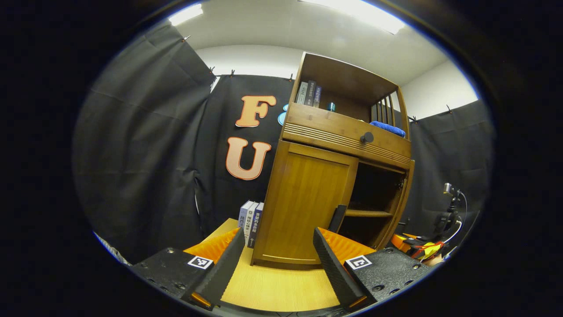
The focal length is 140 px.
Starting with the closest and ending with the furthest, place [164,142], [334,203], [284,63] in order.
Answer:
[334,203] → [164,142] → [284,63]

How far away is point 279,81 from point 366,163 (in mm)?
1006

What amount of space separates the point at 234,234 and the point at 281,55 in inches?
63.77

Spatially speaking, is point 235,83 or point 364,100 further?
point 235,83

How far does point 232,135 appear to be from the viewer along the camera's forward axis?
3.232ft

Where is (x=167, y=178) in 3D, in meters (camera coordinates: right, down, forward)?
(-0.728, 0.125, 0.684)

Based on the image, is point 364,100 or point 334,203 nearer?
point 334,203

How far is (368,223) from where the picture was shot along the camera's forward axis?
1.983 ft

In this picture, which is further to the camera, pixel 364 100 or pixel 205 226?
pixel 205 226

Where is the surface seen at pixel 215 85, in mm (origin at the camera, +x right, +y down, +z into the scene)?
(-589, -771, 1002)

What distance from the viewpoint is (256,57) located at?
1.060 m

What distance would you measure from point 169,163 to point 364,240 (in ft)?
4.190

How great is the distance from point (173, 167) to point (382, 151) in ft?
3.714

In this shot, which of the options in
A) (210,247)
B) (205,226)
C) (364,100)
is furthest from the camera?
(205,226)

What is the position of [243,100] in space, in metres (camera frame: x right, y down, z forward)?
(-0.298, -0.544, 0.997)

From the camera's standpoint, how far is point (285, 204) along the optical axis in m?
0.431

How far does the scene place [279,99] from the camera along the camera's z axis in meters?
0.985

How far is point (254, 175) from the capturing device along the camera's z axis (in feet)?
3.149

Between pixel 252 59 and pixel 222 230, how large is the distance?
169.4 centimetres

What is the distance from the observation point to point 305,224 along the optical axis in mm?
428

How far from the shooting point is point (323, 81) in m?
0.740

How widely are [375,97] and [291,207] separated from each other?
936mm

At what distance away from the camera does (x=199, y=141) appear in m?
0.937
